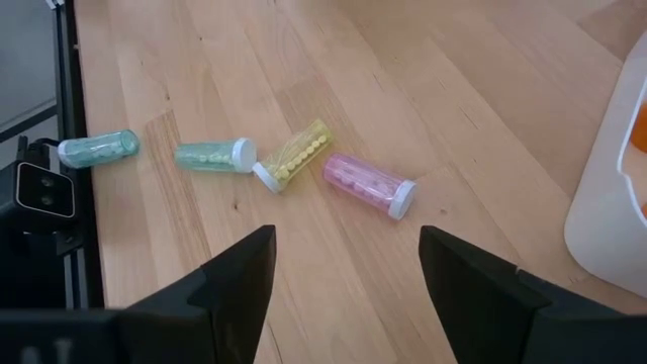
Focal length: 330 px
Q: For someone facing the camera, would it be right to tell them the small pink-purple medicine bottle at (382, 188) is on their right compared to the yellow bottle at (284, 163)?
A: no
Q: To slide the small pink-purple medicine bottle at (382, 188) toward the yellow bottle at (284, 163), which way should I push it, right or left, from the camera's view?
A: left
